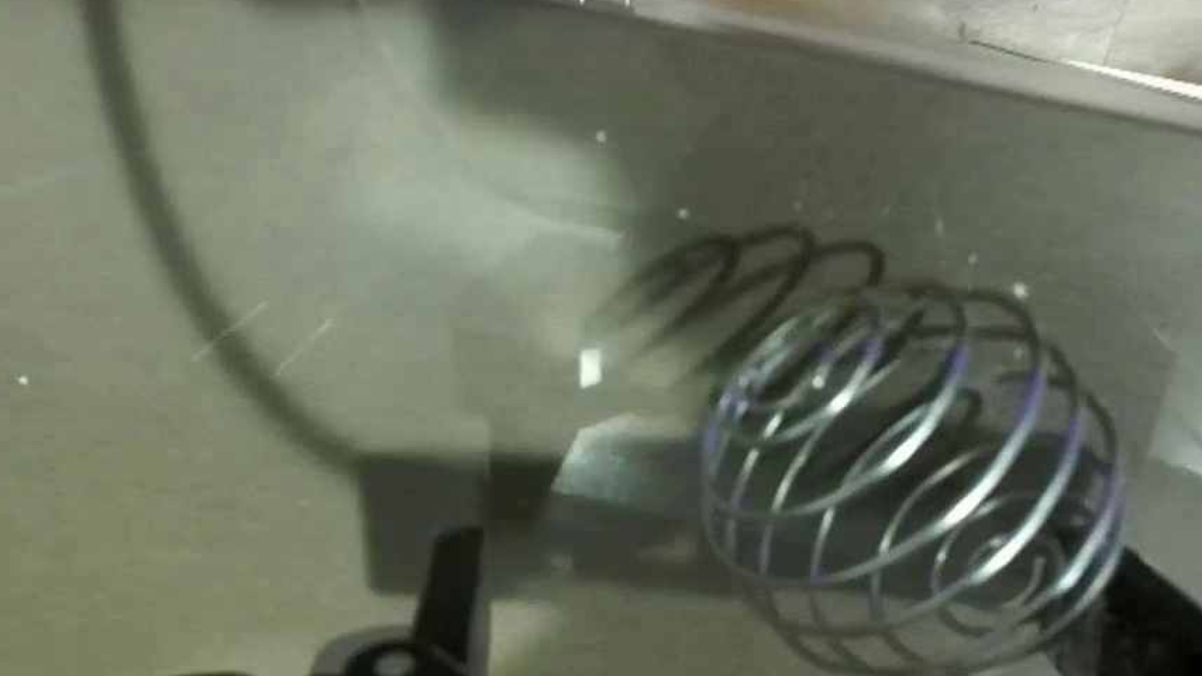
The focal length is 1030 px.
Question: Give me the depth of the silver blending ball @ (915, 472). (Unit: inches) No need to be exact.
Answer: ~6 inches

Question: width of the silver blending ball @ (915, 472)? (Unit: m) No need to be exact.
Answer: ~0.06 metres

